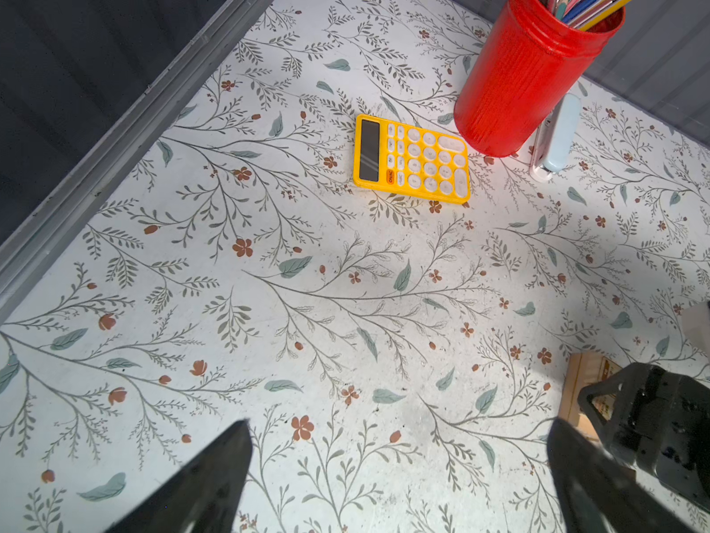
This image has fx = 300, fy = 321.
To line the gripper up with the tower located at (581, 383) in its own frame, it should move 188 mm to the right and 148 mm down.
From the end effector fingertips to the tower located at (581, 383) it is 287 mm.
